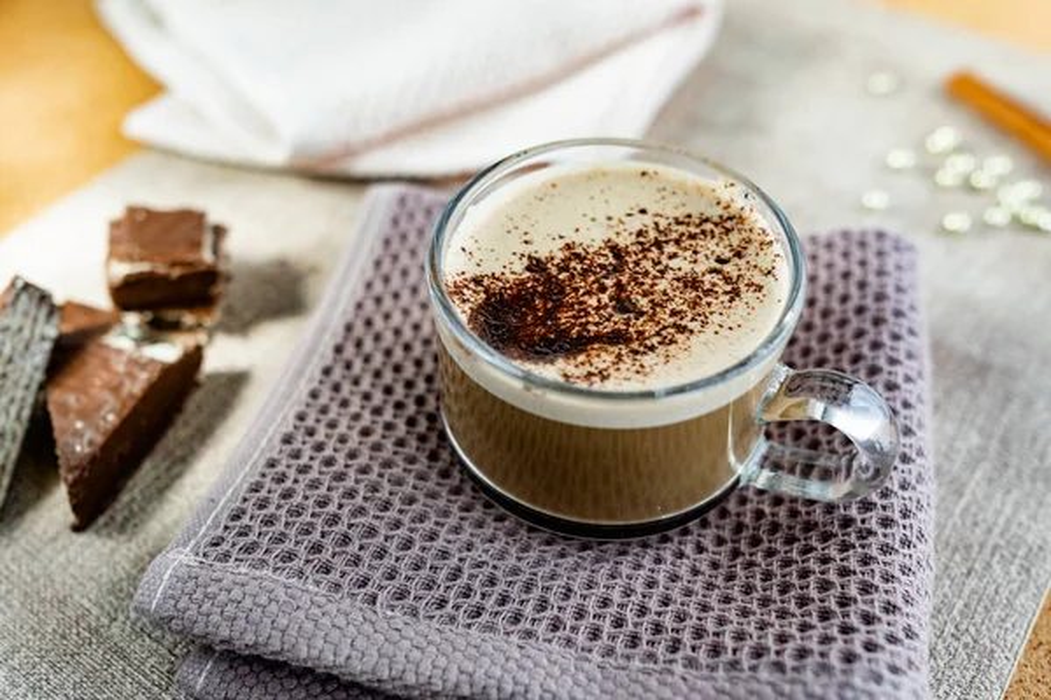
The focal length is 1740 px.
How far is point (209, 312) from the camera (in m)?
0.506
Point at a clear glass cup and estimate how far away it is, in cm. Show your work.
Pixel: (645, 429)
Endpoints: (438, 349), (894, 461)
Apparent span = sqrt((894 - 438)^2 + (461 - 349)^2) = 470 px
Actual span: about 11.0 cm
Depth = focal length * actual span / apparent span = 1740 * 11.0 / 470 = 40.7 cm
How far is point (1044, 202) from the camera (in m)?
0.556
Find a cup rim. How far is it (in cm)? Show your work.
Pixel: (587, 391)
Endpoints: (426, 265), (804, 289)
Apparent span = sqrt((804 - 426)^2 + (289 - 265)^2) = 379 px
Actual span: about 8.6 cm
Depth = focal length * actual span / apparent span = 1740 * 8.6 / 379 = 39.5 cm
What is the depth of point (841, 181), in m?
0.566
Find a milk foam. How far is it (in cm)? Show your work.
Pixel: (592, 223)
Endpoints: (477, 205), (782, 310)
Apparent span = sqrt((782 - 477)^2 + (310 - 205)^2) = 323 px
Actual span: about 8.0 cm
Depth = focal length * actual span / apparent span = 1740 * 8.0 / 323 = 43.1 cm
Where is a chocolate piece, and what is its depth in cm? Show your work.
Pixel: (114, 412)
Endpoints: (74, 529), (156, 338)
Apparent span = sqrt((156 - 74)^2 + (529 - 338)^2) = 208 px
Actual span: about 5.4 cm
Depth = focal length * actual span / apparent span = 1740 * 5.4 / 208 = 45.2 cm
